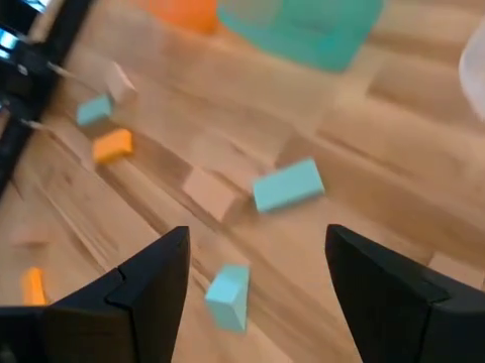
What's the move from fingertips to the teal cube at pixel (226, 295), per gripper axis?
(a) left by 1.5 cm, down by 14.3 cm and forward by 14.2 cm
(b) left by 1.5 cm, up by 14.3 cm and forward by 14.2 cm

a

I need the distance between the fingertips and the teal rectangular block at pixel (287, 187).
(a) 10.3 cm
(b) 18.7 cm
(c) 33.8 cm
(d) 61.1 cm

b

